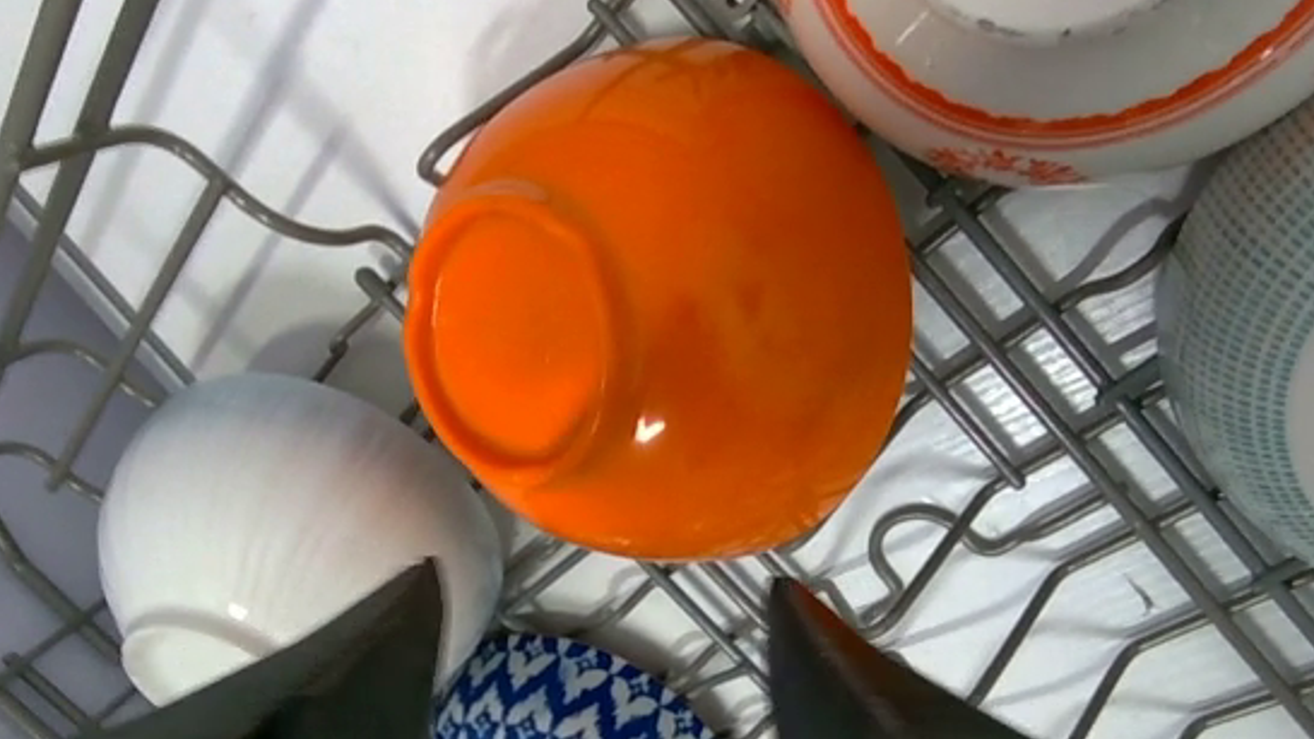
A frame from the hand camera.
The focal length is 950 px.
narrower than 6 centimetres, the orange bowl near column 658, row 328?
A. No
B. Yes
A
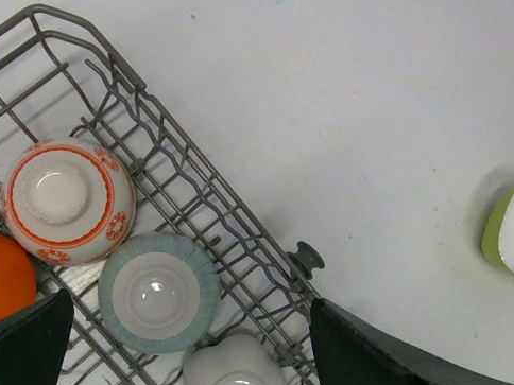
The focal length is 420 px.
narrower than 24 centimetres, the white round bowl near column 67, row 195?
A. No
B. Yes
B
